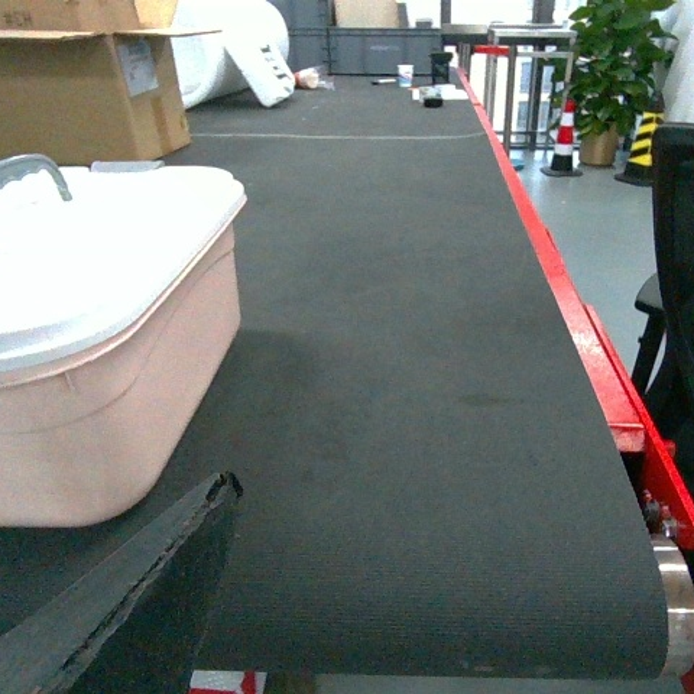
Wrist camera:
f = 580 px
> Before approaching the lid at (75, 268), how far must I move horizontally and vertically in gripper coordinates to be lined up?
It's 20.4cm to the left and 4.9cm down in the gripper's frame.
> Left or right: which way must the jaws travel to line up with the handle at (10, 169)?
That's left.
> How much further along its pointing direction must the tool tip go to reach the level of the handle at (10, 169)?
I'd say 31.4cm.
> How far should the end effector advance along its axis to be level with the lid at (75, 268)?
22.8cm.
